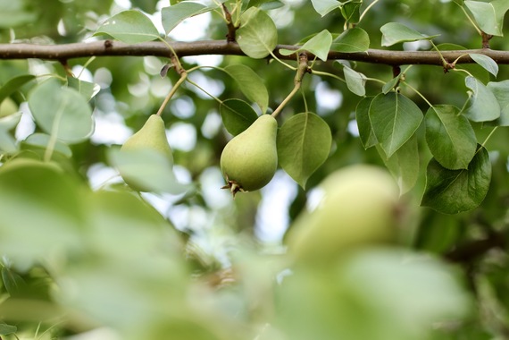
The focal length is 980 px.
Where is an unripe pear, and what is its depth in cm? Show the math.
Location: (346, 215)
Opposite edges: (291, 255), (394, 181)
Apparent size = √((394 - 291)² + (255 - 181)²) = 127 px
Real size ≈ 6.6 cm
Distance = focal length · real size / apparent size = 980 · 6.6 / 127 = 50.9 cm
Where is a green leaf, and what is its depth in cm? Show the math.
Location: (146, 171)
Opposite edges: (109, 153), (187, 190)
Apparent size = √((187 - 109)² + (190 - 153)²) = 86 px
Real size ≈ 4.7 cm
Distance = focal length · real size / apparent size = 980 · 4.7 / 86 = 53.6 cm
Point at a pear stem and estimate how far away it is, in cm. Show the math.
Location: (296, 82)
Opposite edges: (274, 117), (306, 55)
Apparent size = √((306 - 274)² + (117 - 55)²) = 70 px
Real size ≈ 6.1 cm
Distance = focal length · real size / apparent size = 980 · 6.1 / 70 = 85.4 cm
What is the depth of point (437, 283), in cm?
43.1
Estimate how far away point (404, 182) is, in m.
0.870
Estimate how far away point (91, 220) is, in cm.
47.0
